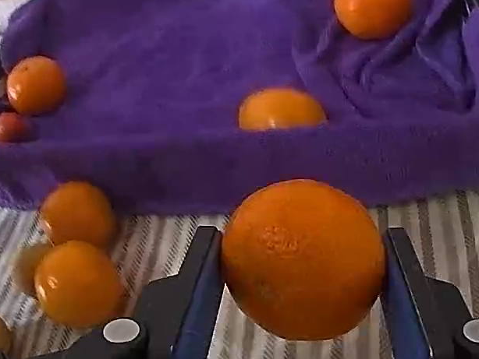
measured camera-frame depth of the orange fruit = 100 millimeters.
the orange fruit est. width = 37 millimeters.
